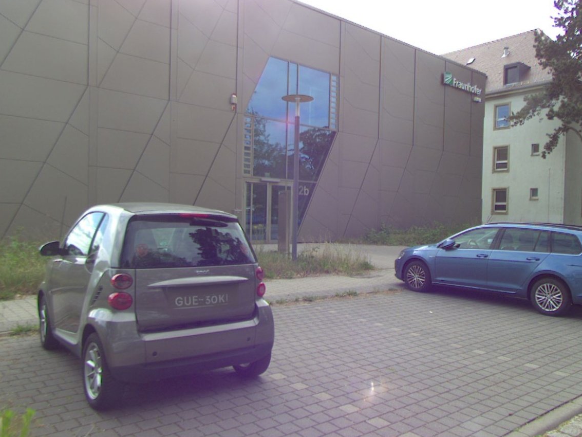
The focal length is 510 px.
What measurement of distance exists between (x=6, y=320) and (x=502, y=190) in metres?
49.5

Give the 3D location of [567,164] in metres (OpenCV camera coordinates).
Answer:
(21.12, -3.97, 38.41)

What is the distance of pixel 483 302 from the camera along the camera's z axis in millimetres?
9263

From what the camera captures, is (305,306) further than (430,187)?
No

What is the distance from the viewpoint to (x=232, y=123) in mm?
19540

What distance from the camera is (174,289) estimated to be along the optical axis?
13.3 feet

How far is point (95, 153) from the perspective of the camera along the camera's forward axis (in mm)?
16403

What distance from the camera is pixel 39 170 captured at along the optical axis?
15378mm

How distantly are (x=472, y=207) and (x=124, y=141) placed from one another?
21.1m

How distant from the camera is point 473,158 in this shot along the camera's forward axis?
30028 millimetres

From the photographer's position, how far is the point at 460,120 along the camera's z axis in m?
29.2

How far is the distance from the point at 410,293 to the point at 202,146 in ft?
36.7

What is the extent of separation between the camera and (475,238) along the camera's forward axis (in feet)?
35.8

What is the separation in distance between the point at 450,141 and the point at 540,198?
15.8m

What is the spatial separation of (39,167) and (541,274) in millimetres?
13782

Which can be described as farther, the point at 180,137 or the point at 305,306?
the point at 180,137

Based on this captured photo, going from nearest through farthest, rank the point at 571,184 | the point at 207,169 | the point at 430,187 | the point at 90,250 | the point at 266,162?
the point at 90,250
the point at 207,169
the point at 430,187
the point at 571,184
the point at 266,162

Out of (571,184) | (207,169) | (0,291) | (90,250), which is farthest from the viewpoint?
(571,184)

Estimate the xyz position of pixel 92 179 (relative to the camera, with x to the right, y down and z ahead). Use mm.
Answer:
(-6268, -1189, 16314)

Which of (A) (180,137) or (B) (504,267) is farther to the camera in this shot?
(A) (180,137)

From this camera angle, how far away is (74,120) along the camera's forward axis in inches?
629

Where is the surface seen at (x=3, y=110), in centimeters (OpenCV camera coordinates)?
(-817, -296, 1480)

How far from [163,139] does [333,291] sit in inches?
411
